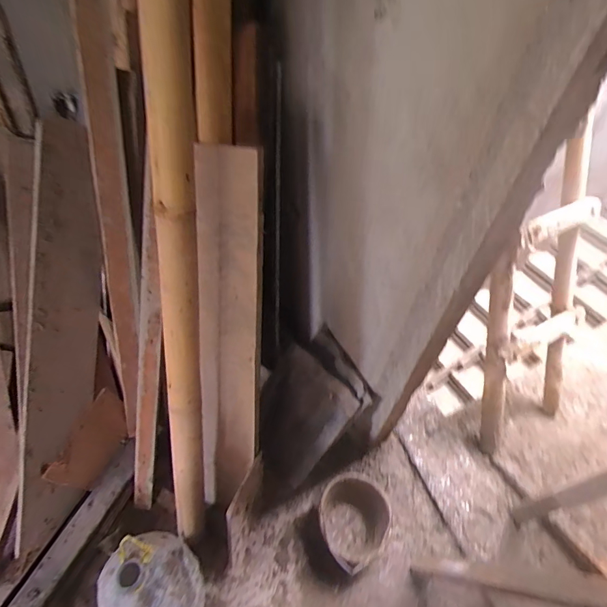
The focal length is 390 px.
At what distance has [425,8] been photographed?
0.706m

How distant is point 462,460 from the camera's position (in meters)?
1.495

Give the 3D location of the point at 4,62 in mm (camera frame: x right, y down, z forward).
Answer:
(-727, -586, 940)

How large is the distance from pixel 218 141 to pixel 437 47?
0.455m

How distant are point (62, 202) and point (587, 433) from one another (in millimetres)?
2154

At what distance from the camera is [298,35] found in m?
1.050

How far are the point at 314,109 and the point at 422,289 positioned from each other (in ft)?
1.993

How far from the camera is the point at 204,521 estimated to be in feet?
4.093

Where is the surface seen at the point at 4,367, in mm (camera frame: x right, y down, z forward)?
(-945, 200, 1219)

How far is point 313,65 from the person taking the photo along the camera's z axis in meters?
1.050

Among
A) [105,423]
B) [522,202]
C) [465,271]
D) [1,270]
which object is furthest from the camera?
[105,423]

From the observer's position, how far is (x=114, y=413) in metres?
1.289

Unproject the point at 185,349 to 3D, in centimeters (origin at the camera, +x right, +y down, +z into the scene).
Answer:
(-28.2, 11.0, 92.7)

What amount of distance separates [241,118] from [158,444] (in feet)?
3.359

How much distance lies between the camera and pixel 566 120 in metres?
0.625

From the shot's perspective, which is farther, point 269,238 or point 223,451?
point 269,238

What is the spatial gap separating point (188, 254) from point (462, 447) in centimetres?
133.6

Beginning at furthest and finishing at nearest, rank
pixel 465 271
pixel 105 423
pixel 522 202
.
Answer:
pixel 105 423 → pixel 465 271 → pixel 522 202

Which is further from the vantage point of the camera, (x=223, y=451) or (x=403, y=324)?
(x=223, y=451)

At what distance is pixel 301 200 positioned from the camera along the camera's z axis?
134.6cm

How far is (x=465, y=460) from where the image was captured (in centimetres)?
149.9

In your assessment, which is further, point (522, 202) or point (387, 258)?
point (387, 258)

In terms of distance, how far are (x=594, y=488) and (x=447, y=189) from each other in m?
0.887
